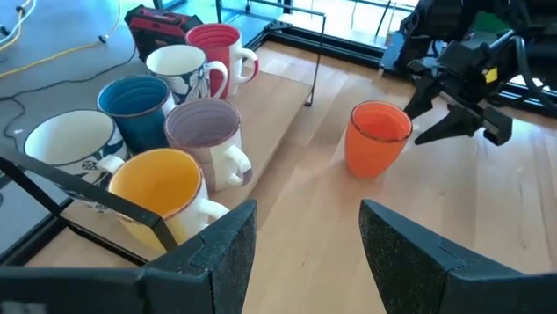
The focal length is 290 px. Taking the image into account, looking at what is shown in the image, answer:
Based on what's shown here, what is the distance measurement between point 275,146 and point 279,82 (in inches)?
6.70

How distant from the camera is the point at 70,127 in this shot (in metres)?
0.32

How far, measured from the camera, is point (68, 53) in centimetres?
228.5

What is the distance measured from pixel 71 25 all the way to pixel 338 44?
2.90 m

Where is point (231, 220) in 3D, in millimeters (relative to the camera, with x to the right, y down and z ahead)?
(-14, 19, 85)

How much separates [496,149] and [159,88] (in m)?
0.59

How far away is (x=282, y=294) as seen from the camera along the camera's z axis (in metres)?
0.34

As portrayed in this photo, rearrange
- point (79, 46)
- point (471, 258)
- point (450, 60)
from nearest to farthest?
point (471, 258), point (450, 60), point (79, 46)

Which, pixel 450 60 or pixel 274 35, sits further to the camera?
pixel 274 35

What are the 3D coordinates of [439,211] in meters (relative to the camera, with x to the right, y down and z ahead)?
(0.247, 0.084, 0.430)

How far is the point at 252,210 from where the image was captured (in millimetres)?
95

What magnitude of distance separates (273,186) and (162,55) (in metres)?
0.26

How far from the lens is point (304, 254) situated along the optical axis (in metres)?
0.38

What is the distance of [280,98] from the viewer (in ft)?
1.75

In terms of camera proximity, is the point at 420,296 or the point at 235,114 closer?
the point at 420,296

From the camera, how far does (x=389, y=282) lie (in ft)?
0.27

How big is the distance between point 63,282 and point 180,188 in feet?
0.95

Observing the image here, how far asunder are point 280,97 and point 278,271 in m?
0.31

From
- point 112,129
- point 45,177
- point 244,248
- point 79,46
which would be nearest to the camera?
point 244,248

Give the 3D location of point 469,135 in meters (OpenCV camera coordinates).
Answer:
(0.281, -0.032, 0.413)

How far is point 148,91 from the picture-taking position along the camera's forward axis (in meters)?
0.38

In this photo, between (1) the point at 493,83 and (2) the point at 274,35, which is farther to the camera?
(2) the point at 274,35

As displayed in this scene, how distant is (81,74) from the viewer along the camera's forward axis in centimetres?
210.3
